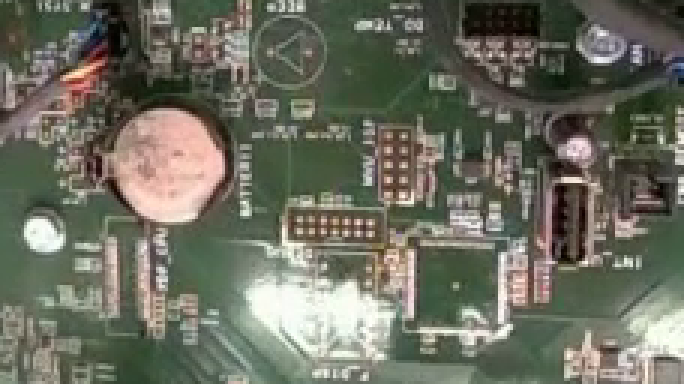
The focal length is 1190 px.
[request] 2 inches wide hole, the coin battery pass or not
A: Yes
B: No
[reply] A
